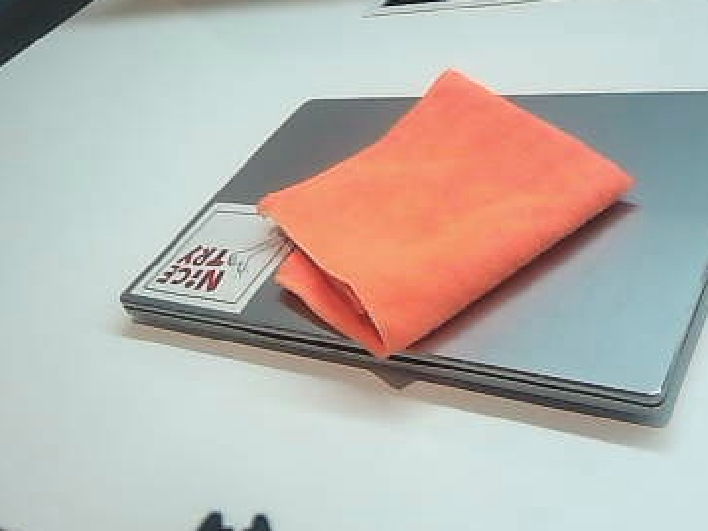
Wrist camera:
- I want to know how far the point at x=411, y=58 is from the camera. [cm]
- 72.4cm or so.
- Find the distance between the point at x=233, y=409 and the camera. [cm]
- The camera is 46.5cm from the point at x=233, y=409.
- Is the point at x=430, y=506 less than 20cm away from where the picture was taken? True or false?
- false
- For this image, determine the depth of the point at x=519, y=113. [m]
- About 0.508m.
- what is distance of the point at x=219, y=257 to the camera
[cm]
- Approximately 54.3cm.
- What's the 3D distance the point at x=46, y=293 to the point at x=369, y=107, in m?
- Close to 0.260m.
